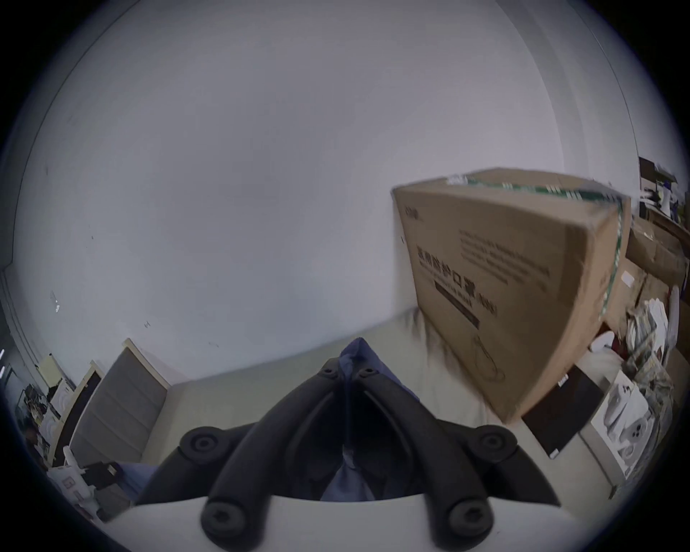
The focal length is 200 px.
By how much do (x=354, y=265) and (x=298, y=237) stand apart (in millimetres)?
228

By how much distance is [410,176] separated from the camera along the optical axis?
65.3 cm

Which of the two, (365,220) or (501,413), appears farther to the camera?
(365,220)

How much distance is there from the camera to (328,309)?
31.79 inches

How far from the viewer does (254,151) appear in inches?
21.04

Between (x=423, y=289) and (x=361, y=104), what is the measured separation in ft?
2.274

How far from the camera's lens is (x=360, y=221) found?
0.691m

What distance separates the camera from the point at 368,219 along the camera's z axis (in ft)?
2.279

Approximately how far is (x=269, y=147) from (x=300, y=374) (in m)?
0.814

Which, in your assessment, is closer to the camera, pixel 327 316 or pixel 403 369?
pixel 403 369

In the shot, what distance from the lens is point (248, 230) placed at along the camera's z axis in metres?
0.634

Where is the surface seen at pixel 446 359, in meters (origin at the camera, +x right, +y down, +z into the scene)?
(0.332, 0.273, 0.579)

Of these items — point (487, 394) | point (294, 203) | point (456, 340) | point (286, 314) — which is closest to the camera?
point (487, 394)

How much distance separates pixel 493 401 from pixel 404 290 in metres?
0.557

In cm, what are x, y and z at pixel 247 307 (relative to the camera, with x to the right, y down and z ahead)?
(-38.6, 12.4, 74.1)

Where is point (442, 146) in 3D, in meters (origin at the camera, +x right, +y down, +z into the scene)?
(0.370, -0.493, 0.618)

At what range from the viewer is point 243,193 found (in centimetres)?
58.3

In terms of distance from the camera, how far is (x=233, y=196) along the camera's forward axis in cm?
57.8

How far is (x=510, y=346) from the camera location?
30.1cm

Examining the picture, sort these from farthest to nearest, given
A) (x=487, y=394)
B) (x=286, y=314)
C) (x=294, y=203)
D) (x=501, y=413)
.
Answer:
(x=286, y=314)
(x=294, y=203)
(x=487, y=394)
(x=501, y=413)

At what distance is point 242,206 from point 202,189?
0.164 m

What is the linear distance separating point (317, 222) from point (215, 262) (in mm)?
402
